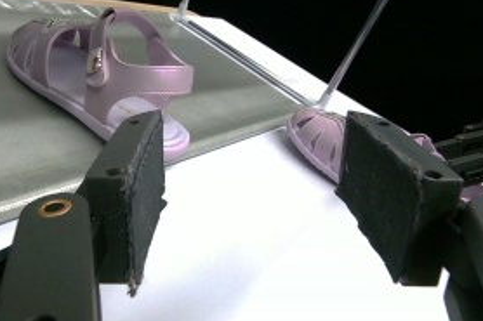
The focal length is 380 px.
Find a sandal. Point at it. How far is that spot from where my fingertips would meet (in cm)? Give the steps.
Where the fingertips would meet: pixel (252, 139), depth ≈ 11.4 cm
Sandal: pixel (65, 63), depth ≈ 30.1 cm
Ahead = object depth - fingertip depth = 30.1 - 11.4 = 18.7 cm
Right of the fingertips ≈ -13.4 cm
Down from the fingertips ≈ -4.9 cm
Total distance = √(ahead² + right² + down²) = √(18.7² + (-13.4)² + (-4.9)²) = 23.5 cm
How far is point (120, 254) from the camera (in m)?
0.074
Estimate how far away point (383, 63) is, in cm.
124.0
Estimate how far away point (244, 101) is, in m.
0.401
